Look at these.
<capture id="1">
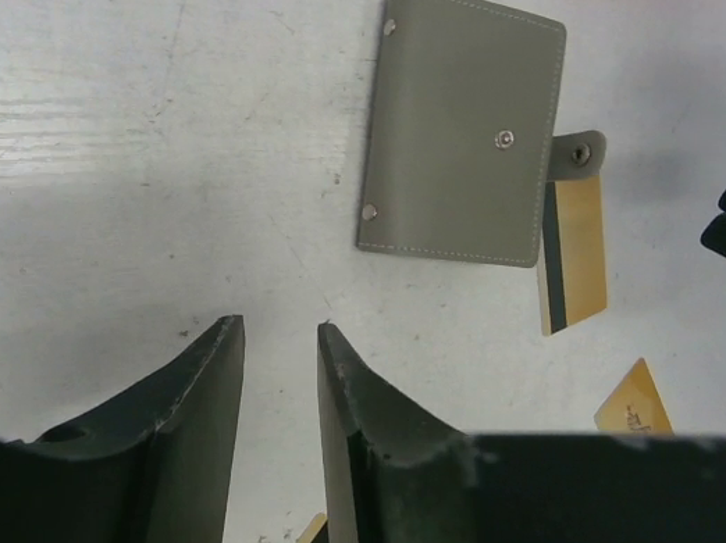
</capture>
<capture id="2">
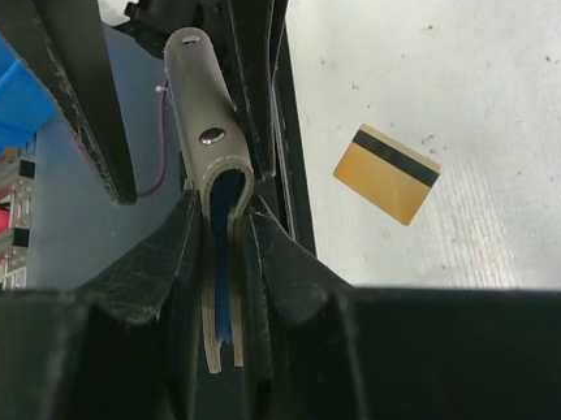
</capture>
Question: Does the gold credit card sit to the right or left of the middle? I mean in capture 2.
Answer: right

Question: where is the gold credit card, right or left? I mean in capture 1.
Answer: right

